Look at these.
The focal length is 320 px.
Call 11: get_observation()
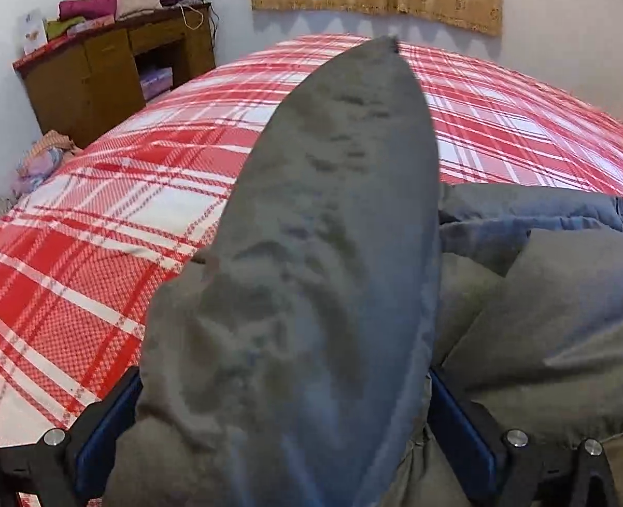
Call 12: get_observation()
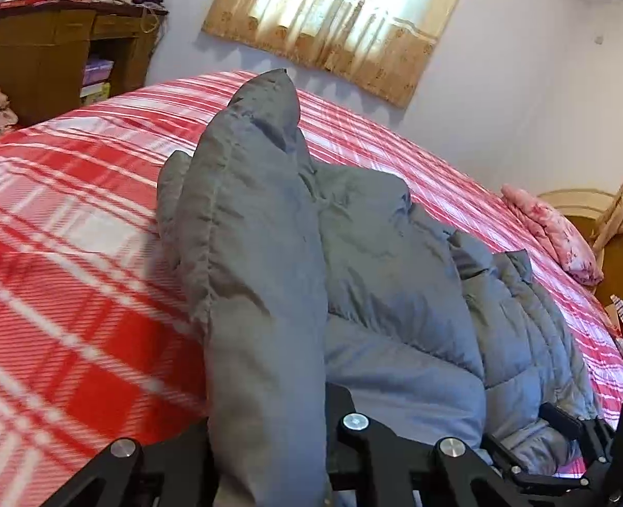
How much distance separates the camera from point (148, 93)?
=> Looks like 490 millimeters.
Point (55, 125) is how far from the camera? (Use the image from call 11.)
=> 1134 millimeters or so.
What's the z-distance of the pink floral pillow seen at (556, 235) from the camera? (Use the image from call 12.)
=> I'd say 1051 millimeters.
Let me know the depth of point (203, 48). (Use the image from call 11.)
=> Depth: 1670 millimeters.
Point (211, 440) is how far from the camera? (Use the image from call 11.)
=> Approximately 58 millimeters.
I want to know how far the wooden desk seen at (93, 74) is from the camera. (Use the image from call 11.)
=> 967 millimeters from the camera.
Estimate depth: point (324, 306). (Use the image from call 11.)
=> Around 76 millimeters.
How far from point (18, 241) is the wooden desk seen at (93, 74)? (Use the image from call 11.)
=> 1310 millimeters or so.
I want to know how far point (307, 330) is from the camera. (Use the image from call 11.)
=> Maybe 73 millimeters.
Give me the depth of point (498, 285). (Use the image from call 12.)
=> That's 281 millimeters.
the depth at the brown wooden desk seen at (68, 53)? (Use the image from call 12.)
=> Close to 939 millimeters.
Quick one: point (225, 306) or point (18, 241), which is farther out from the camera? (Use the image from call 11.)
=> That's point (18, 241).
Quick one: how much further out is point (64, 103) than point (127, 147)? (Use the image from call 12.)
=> By about 820 millimeters.
